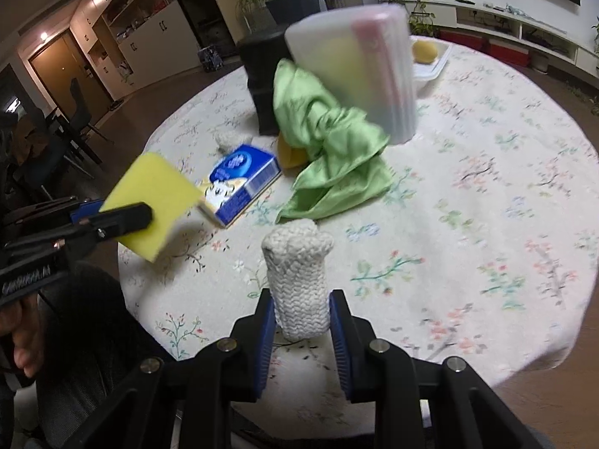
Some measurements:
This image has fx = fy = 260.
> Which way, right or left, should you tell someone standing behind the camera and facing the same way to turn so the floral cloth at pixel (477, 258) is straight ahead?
right
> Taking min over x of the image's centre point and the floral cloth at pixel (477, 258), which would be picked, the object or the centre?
the centre
